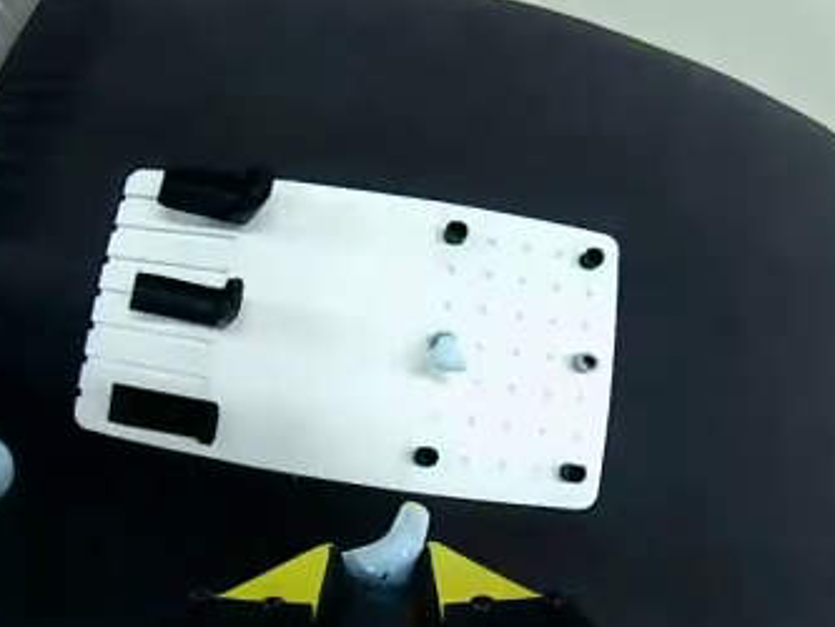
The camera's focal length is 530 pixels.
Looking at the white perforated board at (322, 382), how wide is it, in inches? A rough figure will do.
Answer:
approximately 6 in
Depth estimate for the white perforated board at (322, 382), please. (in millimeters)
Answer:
approximately 273 mm
